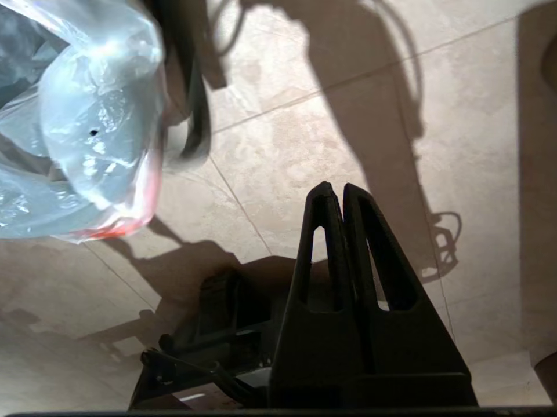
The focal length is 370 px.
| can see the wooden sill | no |
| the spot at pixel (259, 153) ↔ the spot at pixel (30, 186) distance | 13.2 in |
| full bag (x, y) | (84, 134) |
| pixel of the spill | not in frame |
